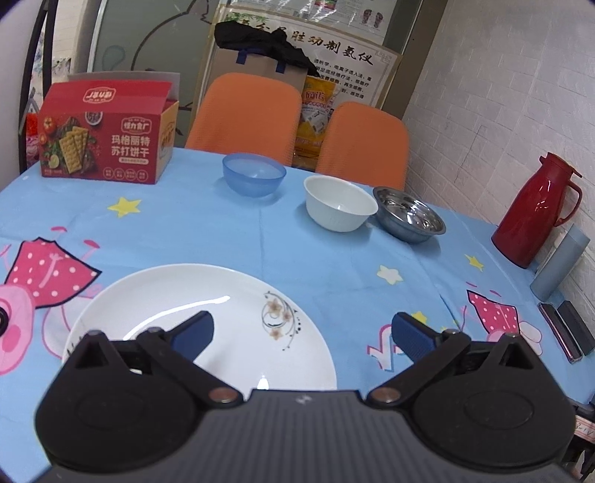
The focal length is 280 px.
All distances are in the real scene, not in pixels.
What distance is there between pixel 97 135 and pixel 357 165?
0.853 metres

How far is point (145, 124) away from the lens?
29.6 cm

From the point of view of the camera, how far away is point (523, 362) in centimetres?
6.8

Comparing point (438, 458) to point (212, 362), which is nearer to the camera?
point (438, 458)

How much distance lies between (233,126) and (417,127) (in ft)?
2.862

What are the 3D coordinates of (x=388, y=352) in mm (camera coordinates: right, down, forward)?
(78, 101, 244)

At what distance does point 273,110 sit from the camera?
2.700ft

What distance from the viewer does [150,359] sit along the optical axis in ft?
0.244

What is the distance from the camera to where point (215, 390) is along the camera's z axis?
0.061 meters

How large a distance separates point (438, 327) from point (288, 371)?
7.91 inches

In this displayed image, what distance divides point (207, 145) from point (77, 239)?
2.297 ft

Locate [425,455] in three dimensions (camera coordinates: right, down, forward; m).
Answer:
(0.023, 0.040, 0.038)

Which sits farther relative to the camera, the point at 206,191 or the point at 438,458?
the point at 206,191

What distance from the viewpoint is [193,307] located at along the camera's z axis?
20.0cm

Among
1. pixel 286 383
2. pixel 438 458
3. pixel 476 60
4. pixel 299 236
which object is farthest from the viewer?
pixel 476 60

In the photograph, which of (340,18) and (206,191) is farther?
(340,18)

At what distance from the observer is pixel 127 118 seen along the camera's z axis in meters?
0.282

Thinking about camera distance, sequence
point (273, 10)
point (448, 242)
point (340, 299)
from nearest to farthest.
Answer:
1. point (340, 299)
2. point (448, 242)
3. point (273, 10)

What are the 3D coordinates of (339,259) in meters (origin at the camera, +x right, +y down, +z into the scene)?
(0.040, 0.015, 0.343)

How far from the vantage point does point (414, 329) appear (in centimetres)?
11.6

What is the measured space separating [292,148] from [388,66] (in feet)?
2.609

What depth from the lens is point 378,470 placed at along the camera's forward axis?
0.037 m
